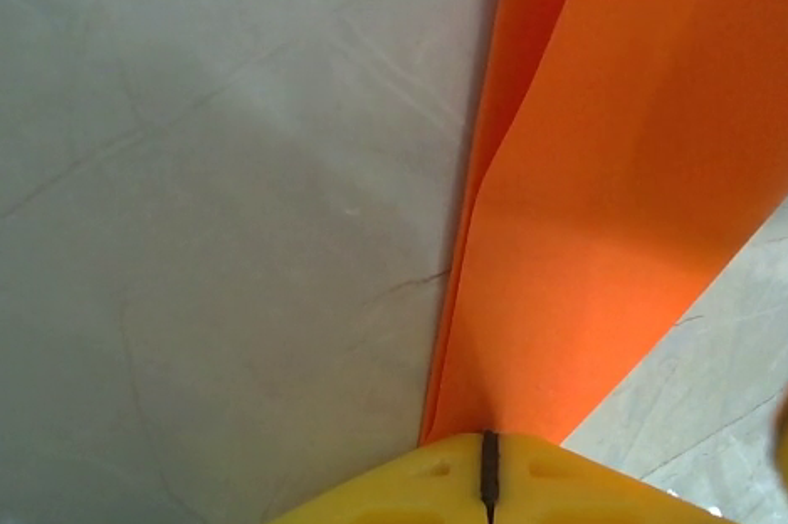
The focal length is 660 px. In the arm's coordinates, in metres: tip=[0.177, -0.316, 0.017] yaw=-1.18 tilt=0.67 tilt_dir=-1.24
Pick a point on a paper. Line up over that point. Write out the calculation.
Paper: pixel (698, 118)
Where the gripper would land: (477, 458)
Error right in the image: about 0.035 m
Error up in the image: about 0.045 m
Image right, in the arm's axes = (cos(yaw), sin(yaw)) = (cos(-1.18), sin(-1.18)) = (0.381, -0.925)
Image up, in the arm's axes = (-sin(yaw), cos(yaw)) = (0.925, 0.381)
Move = error right * image right + error up * image up = 0.035 * (0.381, -0.925) + 0.045 * (0.925, 0.381) = (0.055, -0.015) m
Target = tip + move = (0.177, -0.316) + (0.055, -0.015) = (0.232, -0.331) m
Length of the move = sqrt(0.055^2 + (-0.015)^2) = 0.057 m
Lined up to begin with (within 0.02 m)? 0.057 >= 0.02, so no
